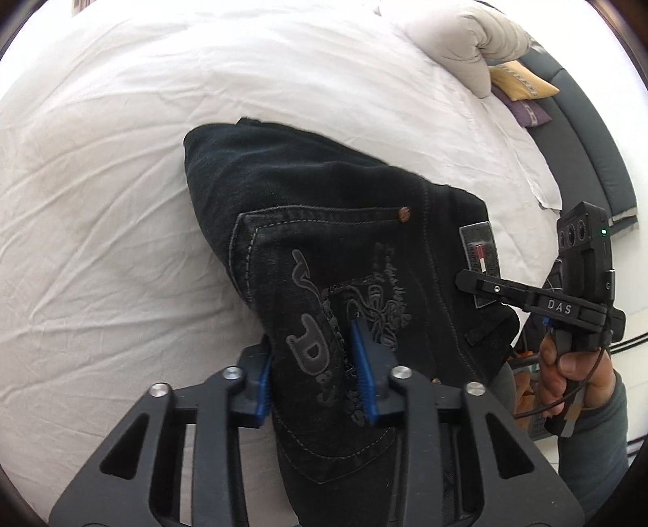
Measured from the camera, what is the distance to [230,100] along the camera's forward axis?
19.6 centimetres

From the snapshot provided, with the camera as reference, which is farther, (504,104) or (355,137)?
(504,104)

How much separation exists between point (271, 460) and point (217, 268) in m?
0.14

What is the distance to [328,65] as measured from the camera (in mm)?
298

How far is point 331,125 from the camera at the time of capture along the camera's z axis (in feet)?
0.80

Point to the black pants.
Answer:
(324, 211)

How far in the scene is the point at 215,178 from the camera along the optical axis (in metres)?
0.13

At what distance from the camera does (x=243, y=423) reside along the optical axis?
69 millimetres

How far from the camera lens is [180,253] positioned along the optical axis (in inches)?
5.75

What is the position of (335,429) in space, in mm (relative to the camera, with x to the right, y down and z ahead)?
(10, 84, 104)

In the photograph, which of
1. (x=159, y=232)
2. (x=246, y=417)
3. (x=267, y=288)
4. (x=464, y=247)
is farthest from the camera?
(x=464, y=247)

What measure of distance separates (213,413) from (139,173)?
0.17 m

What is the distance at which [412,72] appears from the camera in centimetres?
47.5

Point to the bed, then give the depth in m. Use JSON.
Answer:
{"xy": [121, 161], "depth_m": 0.137}

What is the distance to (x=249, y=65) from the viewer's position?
0.22 m

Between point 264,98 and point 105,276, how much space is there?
219 mm

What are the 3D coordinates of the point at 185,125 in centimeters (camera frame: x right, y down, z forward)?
(-11.1, -11.5, 16.9)

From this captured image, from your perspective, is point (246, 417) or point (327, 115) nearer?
point (246, 417)

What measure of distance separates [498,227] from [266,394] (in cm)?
48.1
